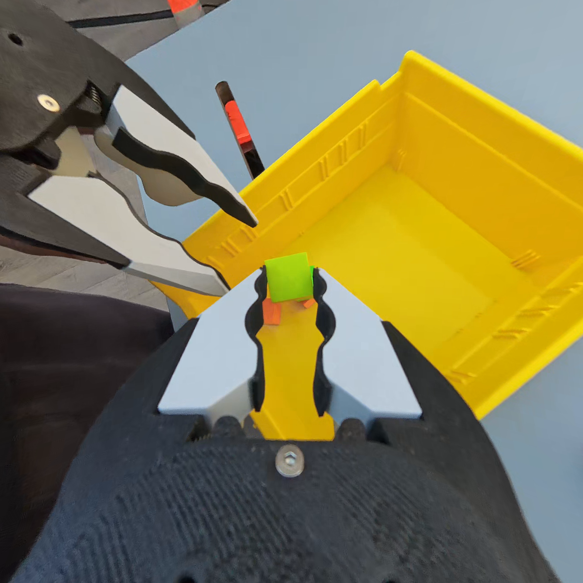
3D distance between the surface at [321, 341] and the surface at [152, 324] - 23 cm
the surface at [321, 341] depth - 26 cm
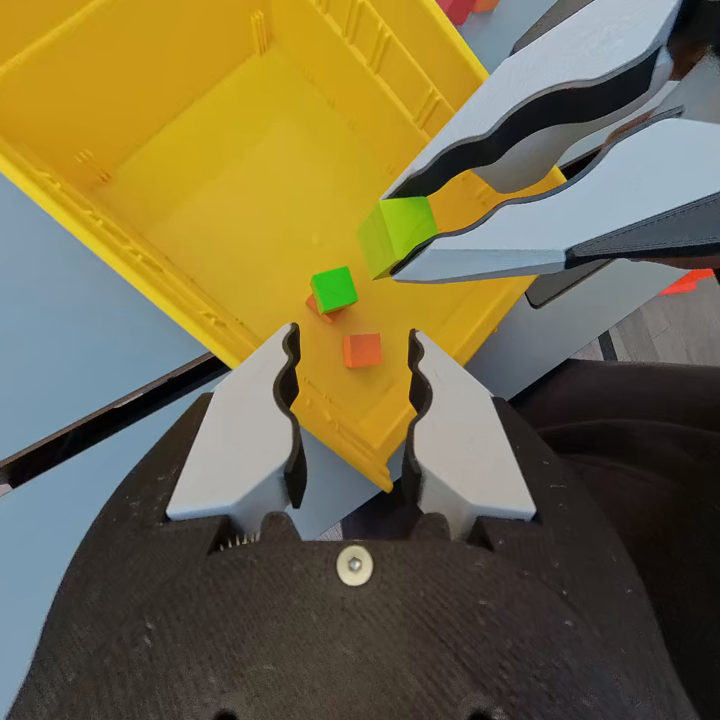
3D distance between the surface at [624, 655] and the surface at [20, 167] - 24 cm
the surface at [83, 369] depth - 21 cm
